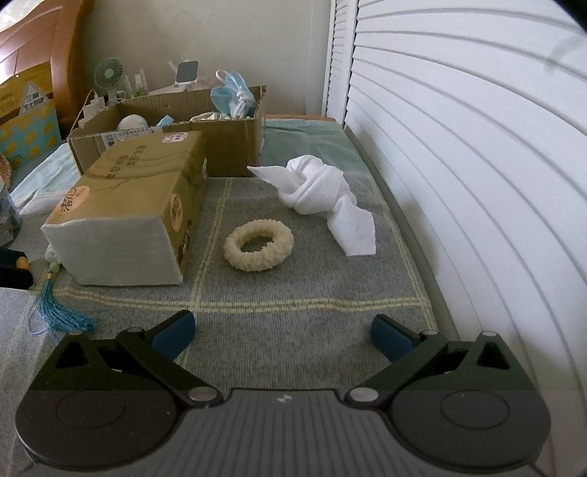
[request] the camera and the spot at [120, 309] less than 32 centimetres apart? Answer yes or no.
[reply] Yes
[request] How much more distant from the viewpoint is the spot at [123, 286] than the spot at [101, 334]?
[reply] Approx. 2.7 centimetres
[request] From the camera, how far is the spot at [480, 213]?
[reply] Approx. 13.9 centimetres
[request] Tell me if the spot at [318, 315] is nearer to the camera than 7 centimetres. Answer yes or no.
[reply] No
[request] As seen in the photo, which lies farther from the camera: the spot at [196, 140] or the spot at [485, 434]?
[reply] The spot at [196, 140]
